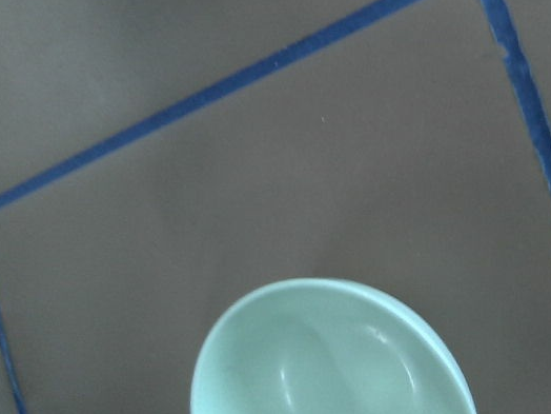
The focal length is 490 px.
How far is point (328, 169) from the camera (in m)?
0.260
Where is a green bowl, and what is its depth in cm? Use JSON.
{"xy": [309, 356], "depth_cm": 25.8}
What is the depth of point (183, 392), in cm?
30.3
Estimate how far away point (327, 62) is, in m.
0.258
